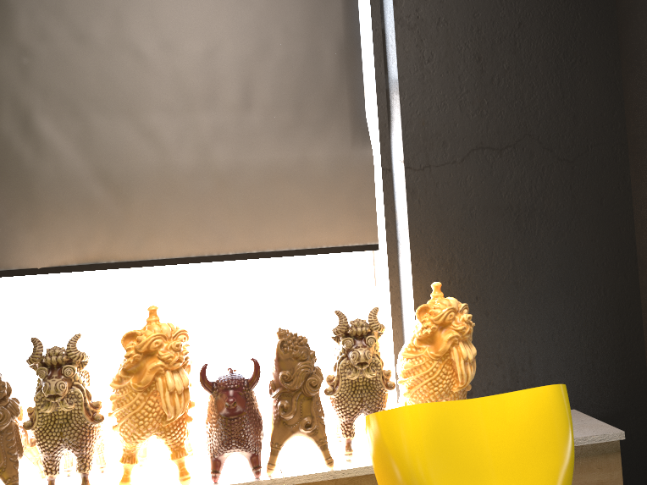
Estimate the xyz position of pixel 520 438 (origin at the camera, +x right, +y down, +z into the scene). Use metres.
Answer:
(0.59, 0.58, 2.26)

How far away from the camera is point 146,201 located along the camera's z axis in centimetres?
331

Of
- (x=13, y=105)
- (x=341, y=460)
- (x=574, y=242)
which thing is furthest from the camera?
(x=574, y=242)

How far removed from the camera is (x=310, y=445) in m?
3.15

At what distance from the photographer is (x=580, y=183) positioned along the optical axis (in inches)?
135

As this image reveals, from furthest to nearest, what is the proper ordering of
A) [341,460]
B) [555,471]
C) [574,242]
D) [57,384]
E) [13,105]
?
[574,242] > [13,105] > [341,460] > [57,384] > [555,471]

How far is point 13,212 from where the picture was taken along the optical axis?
319 cm

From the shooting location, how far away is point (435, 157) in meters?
3.32

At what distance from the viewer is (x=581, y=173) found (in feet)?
11.3

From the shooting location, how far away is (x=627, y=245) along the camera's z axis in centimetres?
348

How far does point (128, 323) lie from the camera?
3.58 m

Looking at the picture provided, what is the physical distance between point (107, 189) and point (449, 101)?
156 centimetres

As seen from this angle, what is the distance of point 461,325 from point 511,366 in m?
0.69

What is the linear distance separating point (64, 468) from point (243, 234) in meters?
1.18

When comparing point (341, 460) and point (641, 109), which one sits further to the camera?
point (641, 109)

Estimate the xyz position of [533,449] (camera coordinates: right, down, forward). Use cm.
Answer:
(62, 61, 225)

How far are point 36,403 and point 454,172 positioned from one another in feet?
6.29

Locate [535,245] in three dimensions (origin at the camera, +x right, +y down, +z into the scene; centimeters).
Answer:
(97, 1, 340)

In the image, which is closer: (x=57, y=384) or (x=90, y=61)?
(x=57, y=384)

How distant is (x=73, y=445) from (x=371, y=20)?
7.27 ft

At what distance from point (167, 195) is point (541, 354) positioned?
1824 millimetres

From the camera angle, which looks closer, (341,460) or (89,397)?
(89,397)

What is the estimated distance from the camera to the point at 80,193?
3.25m
